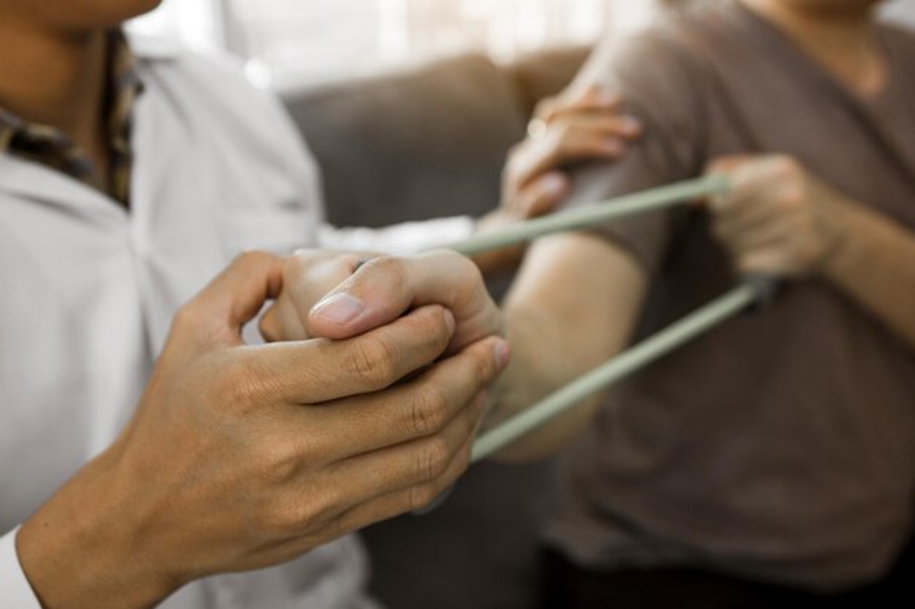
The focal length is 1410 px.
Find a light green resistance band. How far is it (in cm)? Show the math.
Location: (636, 351)
Edge pixels: (472, 459), (721, 178)
Size in the image = √((721 − 472)² + (459 − 178)²) = 375 px
True size ≈ 24.0 cm
Depth = focal length × true size / size in the image = 1410 × 24.0 / 375 = 90.2 cm
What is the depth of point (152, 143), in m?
0.975
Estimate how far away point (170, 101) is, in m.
1.032
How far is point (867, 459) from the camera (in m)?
1.135
